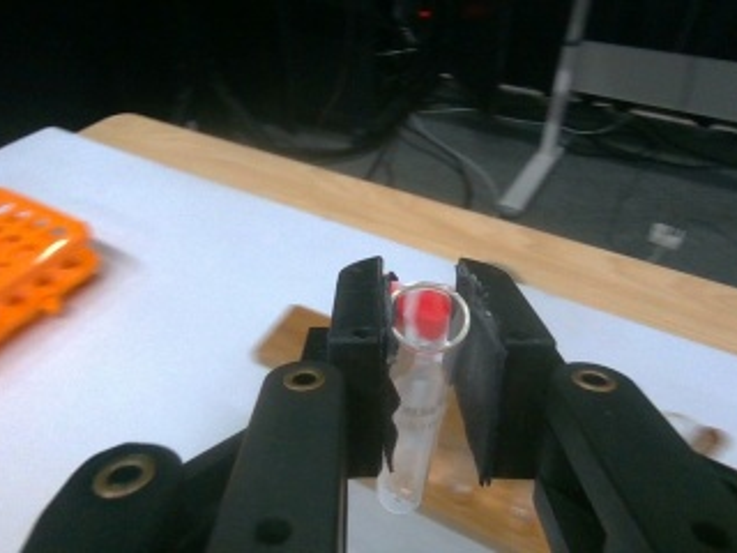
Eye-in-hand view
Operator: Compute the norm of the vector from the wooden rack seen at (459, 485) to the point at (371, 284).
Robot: 19.6 cm
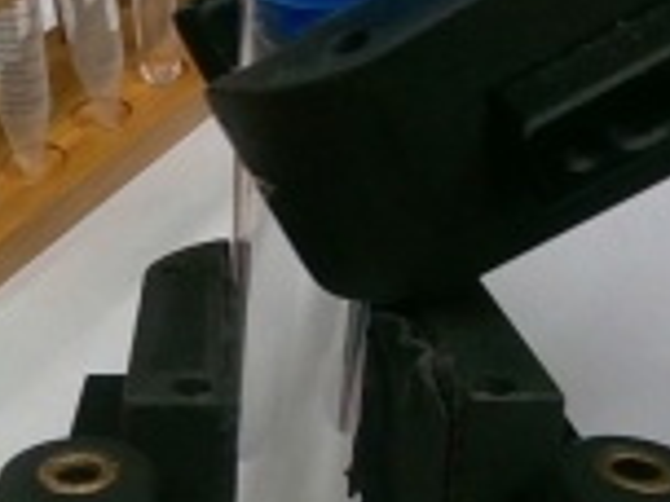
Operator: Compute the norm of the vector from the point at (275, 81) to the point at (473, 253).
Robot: 2.3 cm
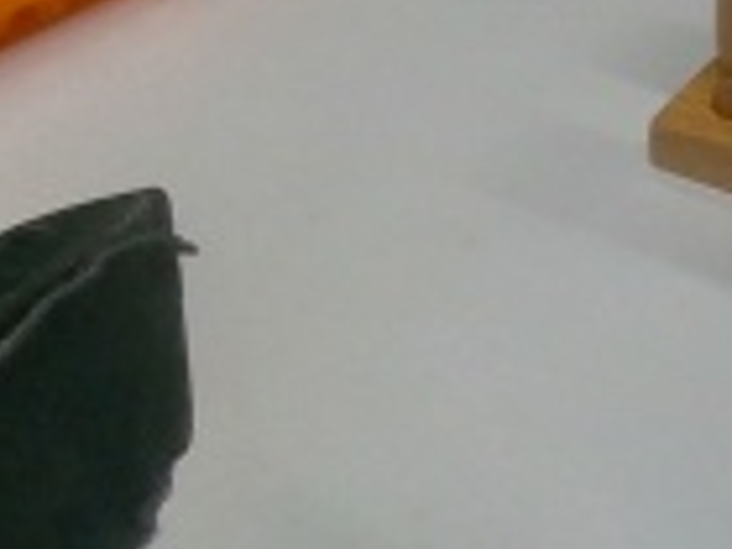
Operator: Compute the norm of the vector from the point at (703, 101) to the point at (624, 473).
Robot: 11.5 cm
